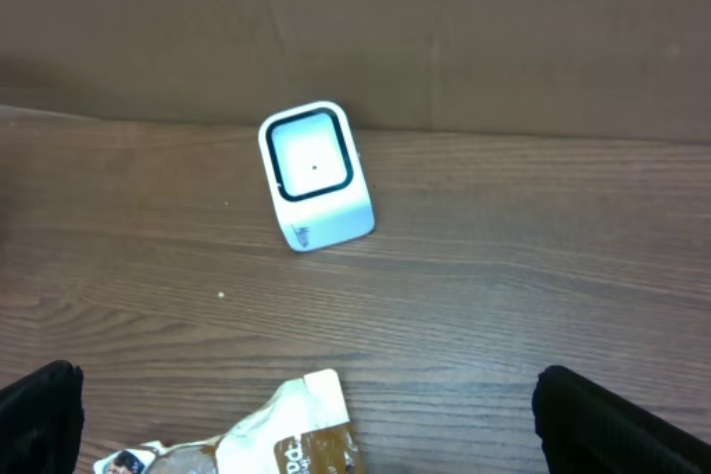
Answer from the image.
**Measure the gap from the fingertips to the white barcode scanner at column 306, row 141. Give it in millimetres.**
356 mm

